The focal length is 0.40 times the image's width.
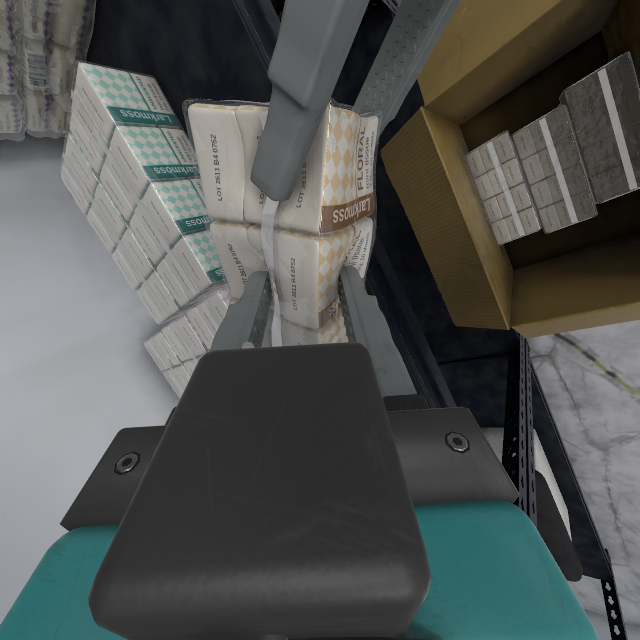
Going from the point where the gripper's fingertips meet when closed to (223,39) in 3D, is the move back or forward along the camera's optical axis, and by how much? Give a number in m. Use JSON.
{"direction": "forward", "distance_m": 0.057}

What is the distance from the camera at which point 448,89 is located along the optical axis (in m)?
0.41

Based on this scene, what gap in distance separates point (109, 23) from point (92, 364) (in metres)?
0.39

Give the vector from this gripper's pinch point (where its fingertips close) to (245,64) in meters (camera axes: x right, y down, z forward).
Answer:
(-0.050, -0.181, 0.056)

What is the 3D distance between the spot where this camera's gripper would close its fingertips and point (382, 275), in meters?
0.13

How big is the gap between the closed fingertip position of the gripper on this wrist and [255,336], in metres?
0.06

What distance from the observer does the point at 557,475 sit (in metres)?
0.85

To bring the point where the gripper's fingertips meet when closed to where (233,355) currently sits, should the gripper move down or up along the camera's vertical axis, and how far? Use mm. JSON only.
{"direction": "down", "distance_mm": 29}

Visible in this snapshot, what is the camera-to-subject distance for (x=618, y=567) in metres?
0.97

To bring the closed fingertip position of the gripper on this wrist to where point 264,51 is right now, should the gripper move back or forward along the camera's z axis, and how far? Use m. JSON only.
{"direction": "forward", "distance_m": 0.052}

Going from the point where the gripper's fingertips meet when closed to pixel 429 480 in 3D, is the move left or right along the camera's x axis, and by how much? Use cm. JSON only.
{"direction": "right", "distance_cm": 2.9}

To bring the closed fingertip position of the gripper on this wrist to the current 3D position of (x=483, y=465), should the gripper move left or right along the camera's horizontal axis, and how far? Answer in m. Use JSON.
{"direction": "right", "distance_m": 0.040}

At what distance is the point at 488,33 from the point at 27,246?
0.67m

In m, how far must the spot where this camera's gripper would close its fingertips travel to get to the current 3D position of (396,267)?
0.73

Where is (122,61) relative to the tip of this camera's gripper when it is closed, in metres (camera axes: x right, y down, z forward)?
(-0.197, -0.247, 0.123)

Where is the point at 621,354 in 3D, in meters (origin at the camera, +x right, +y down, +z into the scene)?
(0.769, 0.088, 0.710)

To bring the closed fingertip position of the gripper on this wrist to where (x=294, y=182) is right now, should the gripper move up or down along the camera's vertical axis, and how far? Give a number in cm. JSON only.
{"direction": "up", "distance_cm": 3.6}

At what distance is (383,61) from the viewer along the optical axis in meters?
0.12

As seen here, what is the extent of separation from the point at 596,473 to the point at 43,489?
1339 millimetres

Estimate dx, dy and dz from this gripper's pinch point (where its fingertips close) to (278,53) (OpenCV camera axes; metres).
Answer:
(-0.004, -0.061, -0.079)
